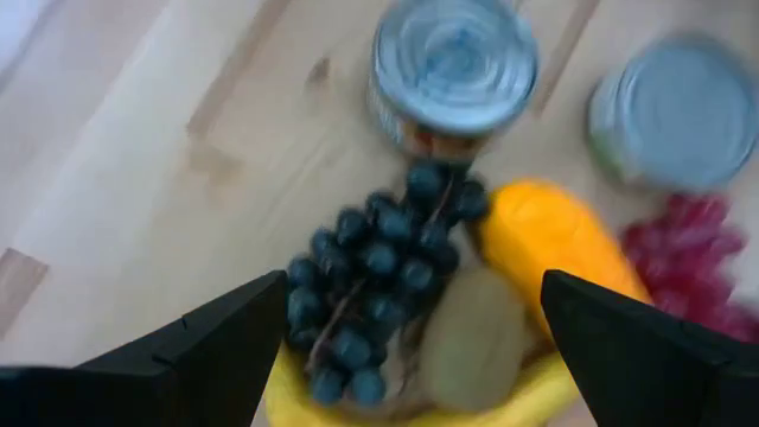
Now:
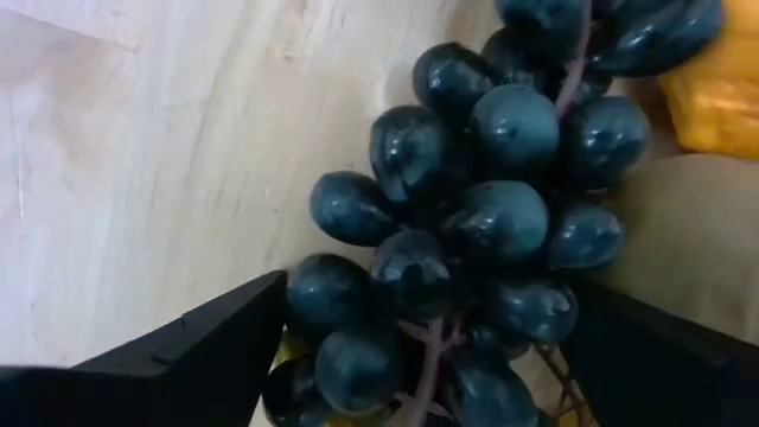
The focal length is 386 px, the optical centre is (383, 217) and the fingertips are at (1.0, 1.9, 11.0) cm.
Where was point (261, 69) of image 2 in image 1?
[303, 186]
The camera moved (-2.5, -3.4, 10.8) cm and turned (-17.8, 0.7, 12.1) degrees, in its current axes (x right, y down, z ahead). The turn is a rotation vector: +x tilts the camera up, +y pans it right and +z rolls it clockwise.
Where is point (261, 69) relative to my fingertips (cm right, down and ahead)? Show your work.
Match in image 1: (303, 186)
Lens distortion: small, but the point shifts too little to triangulate reliably
Depth ≈ 9.4 cm
Right of the camera = (x − centre x) × depth / focal length = (261 − 383) × 9.4 / 386 = -3.0 cm
Down from the camera = (y − centre y) × depth / focal length = (69 − 217) × 9.4 / 386 = -3.6 cm
From the fingertips = (right, down, depth) − fingertips = (-3.0, -3.6, 9.4) − (1.0, 1.9, 11.0) = (-4.0, -5.5, -1.6) cm
Between the fingers? no
